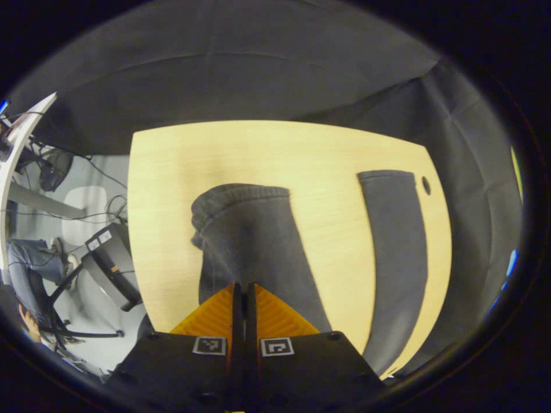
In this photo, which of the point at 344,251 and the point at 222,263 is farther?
the point at 344,251

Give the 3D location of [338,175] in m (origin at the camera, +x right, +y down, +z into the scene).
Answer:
(0.094, -0.052, 0.262)

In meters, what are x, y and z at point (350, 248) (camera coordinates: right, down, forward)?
(0.110, 0.066, 0.248)

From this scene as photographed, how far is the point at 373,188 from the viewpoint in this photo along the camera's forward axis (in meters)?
0.28

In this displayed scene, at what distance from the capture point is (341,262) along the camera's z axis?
9.43 inches

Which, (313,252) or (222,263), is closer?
(222,263)

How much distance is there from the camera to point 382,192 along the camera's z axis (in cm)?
27.8

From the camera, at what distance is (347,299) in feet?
0.77

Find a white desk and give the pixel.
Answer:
[8,167]

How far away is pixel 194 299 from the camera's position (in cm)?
17.3

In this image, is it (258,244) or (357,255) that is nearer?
(258,244)

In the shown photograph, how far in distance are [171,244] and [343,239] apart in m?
0.22

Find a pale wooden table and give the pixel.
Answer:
(161, 190)

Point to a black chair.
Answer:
(109,265)

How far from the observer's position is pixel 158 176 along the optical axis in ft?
0.63

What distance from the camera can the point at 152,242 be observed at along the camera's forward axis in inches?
6.84

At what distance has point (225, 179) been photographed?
0.699ft

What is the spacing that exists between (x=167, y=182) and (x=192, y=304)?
6.69 inches

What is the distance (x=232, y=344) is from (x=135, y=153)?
0.863ft

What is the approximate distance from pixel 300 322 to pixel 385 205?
270 millimetres
